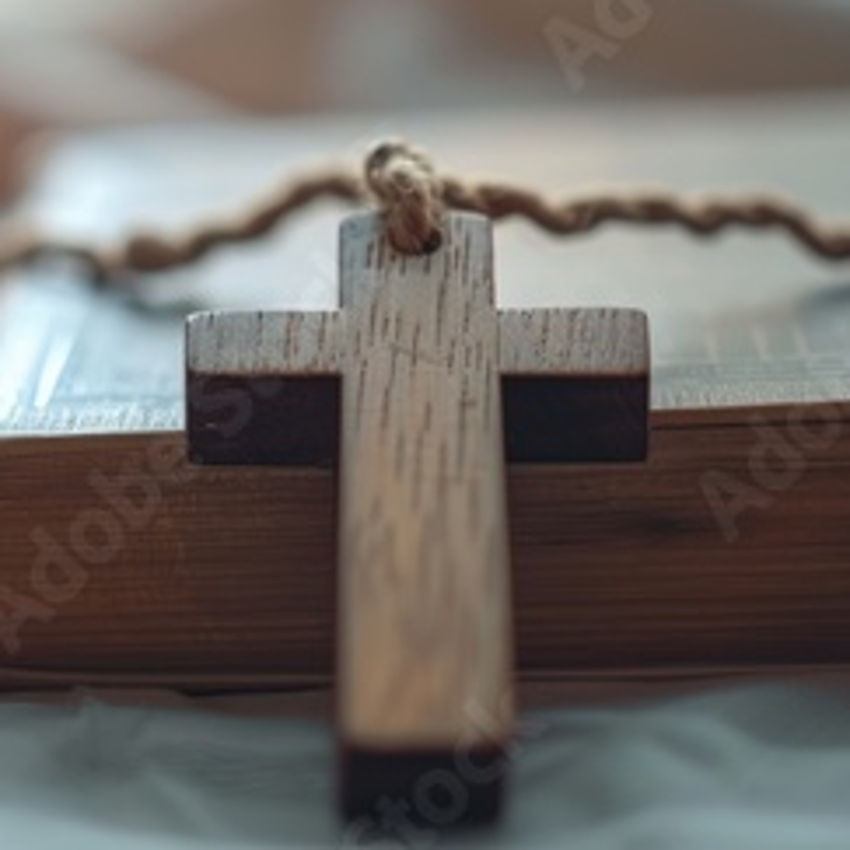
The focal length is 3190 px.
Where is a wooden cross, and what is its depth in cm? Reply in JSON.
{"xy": [418, 480], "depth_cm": 22.8}
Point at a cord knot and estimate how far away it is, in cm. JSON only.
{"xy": [407, 197], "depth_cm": 25.1}
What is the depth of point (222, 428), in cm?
23.9
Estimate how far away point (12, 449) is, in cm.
24.6
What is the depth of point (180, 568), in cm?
24.5
